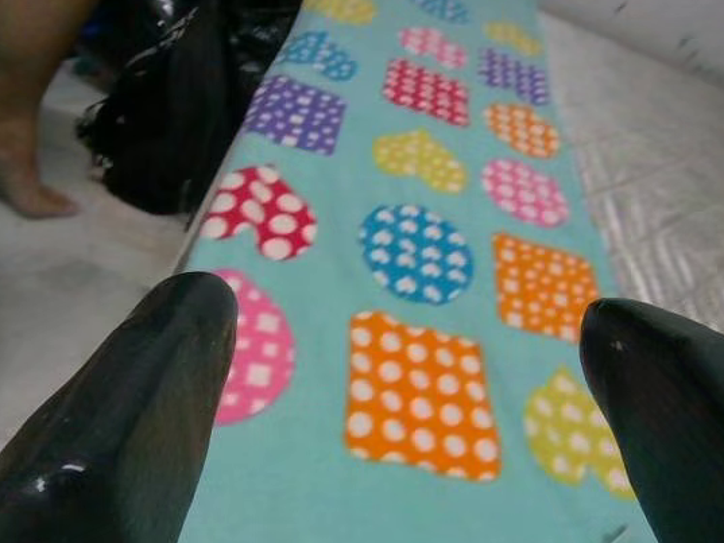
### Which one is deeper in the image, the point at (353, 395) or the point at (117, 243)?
The point at (117, 243)

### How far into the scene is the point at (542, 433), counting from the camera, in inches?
18.4 in

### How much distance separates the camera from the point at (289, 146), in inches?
24.2 in

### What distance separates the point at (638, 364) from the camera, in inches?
3.1 in

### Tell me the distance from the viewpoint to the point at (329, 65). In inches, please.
29.8 in

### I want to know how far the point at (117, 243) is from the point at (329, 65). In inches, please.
18.8 in

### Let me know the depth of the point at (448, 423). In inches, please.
17.5 in

